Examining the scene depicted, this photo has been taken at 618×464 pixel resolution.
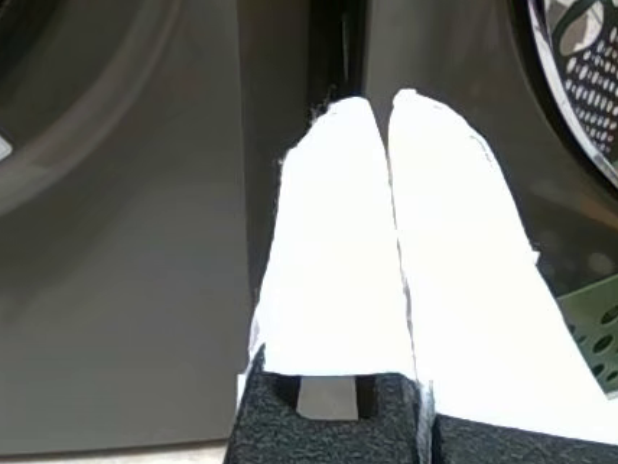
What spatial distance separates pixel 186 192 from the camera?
608 millimetres

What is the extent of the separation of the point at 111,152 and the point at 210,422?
309 millimetres

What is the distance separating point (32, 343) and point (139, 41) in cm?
27.4

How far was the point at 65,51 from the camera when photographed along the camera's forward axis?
21.85 inches

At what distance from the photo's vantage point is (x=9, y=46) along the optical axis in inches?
21.48

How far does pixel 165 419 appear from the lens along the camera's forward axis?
31.10 inches

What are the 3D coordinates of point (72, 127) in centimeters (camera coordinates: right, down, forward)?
(-14.8, -6.6, 58.0)

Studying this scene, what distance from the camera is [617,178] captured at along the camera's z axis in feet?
1.819

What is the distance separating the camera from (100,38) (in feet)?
1.798

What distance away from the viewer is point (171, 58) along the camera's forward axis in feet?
1.743

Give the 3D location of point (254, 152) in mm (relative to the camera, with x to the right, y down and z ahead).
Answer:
(-35, -51, 591)

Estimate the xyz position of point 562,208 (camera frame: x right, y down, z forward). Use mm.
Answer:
(162, -15, 595)

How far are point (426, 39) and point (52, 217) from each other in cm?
27.3

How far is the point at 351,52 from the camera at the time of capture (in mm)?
552

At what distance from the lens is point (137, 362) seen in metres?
0.731

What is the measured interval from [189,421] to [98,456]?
0.320ft
